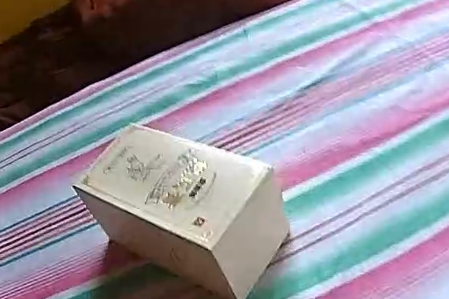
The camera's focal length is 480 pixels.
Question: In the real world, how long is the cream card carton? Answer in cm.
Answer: 10.5

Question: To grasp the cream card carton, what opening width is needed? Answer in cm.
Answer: 6.7

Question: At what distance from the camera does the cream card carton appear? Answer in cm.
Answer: 21.4

